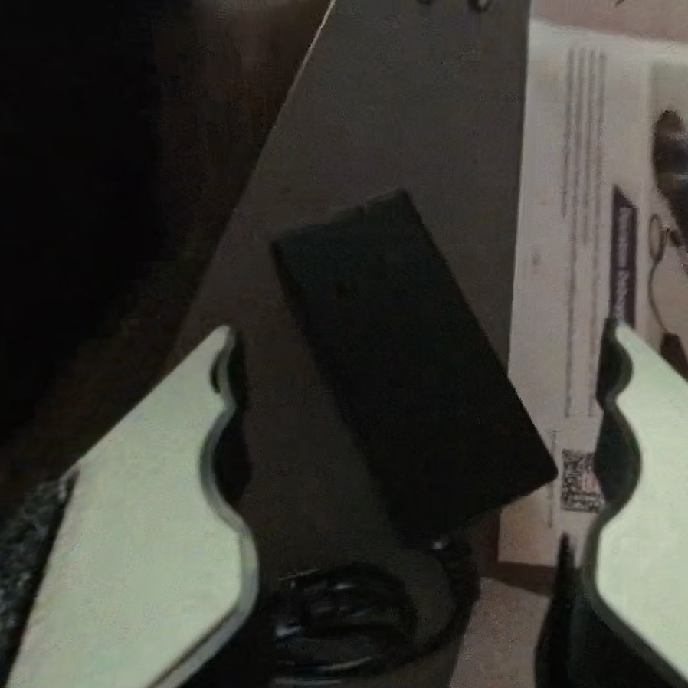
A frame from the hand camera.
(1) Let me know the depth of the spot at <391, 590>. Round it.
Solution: Approximately 17 cm.
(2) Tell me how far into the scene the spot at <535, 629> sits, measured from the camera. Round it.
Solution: Approximately 18 cm.
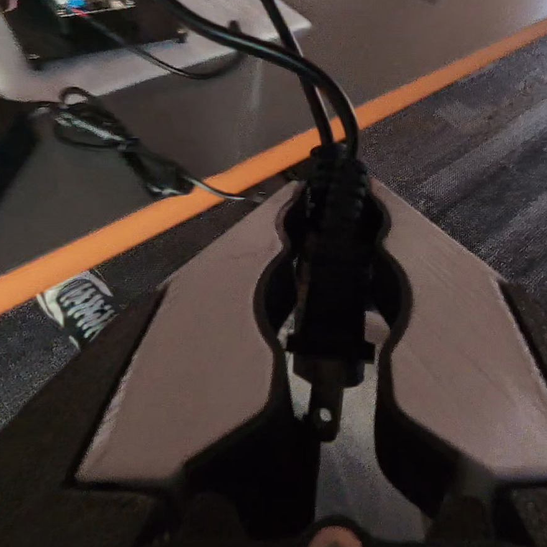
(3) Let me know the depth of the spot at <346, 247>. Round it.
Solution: Approximately 12 cm.
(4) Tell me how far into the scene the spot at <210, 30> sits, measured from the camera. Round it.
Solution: Approximately 14 cm.
